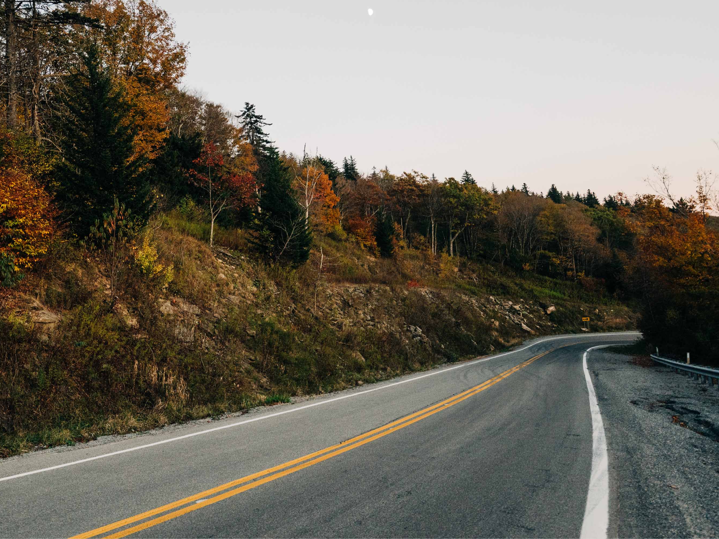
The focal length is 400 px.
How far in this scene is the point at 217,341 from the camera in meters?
14.0

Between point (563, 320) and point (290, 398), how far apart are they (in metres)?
49.3

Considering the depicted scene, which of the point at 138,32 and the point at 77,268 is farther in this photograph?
the point at 138,32

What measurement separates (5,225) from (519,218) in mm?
67989

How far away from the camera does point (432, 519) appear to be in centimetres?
401

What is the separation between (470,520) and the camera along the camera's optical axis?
13.0ft

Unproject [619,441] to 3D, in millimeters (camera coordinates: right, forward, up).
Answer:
(4173, 6537, -2760)

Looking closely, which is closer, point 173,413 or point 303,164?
point 173,413

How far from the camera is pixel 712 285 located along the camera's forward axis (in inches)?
800

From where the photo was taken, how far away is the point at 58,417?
8428 mm

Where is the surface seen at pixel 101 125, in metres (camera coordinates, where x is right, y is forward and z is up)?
(-9.38, 14.46, 5.22)

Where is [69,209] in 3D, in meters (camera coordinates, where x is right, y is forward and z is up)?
(-9.89, 13.53, 2.04)

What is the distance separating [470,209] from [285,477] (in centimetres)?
6263

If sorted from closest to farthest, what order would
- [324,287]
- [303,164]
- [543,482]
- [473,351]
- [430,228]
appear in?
[543,482] < [324,287] < [473,351] < [303,164] < [430,228]

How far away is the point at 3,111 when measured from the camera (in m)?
17.6

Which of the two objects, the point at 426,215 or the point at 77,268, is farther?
the point at 426,215

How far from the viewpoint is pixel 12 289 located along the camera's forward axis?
10.4 metres

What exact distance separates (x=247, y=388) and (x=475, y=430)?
24.7 feet

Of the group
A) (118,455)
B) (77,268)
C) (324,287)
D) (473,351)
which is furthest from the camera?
(473,351)

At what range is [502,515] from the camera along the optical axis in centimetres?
407

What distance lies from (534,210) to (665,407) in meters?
65.7

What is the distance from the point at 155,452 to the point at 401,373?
13.9 meters

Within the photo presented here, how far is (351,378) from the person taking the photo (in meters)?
15.6
